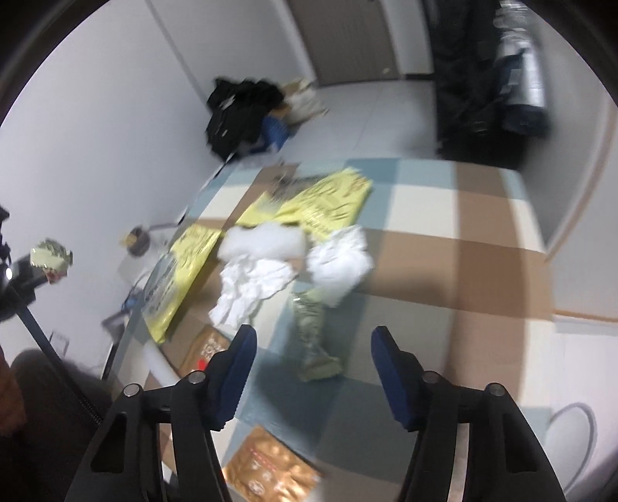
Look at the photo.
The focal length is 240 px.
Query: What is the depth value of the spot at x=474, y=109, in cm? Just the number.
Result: 24.1
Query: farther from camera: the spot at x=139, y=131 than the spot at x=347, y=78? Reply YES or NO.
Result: NO
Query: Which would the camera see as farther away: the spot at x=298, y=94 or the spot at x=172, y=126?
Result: spot at x=298, y=94
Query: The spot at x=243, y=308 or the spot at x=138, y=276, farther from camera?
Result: spot at x=138, y=276
